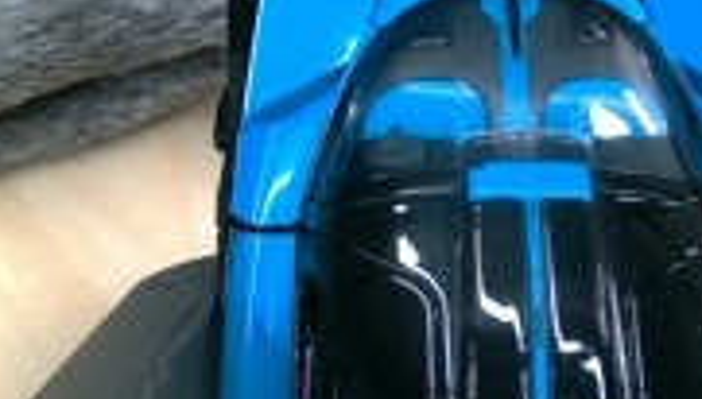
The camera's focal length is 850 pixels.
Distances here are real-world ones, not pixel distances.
How far does pixel (x=463, y=238) sit from pixel (x=568, y=226)? Tell me briefly.
Answer: I'd say 9 mm.
please estimate depth for pixel (x=21, y=350)
Tell me briefly.
Answer: Pixel (x=21, y=350) sits about 138 mm away.
Find the distance between pixel (x=48, y=269) and the camera. Tell me briefly.
Answer: 143 mm from the camera.
What's the z-distance of pixel (x=463, y=238) from the camera? Tell me briefly.
Answer: It's roughly 76 mm from the lens.
I want to know how far pixel (x=172, y=311) is from the camera. Tell me briefly.
Answer: I'd estimate 80 mm.
Report the point-to-point distance between pixel (x=48, y=269) and pixel (x=661, y=315). Tell me briefly.
Answer: I'd say 104 mm.
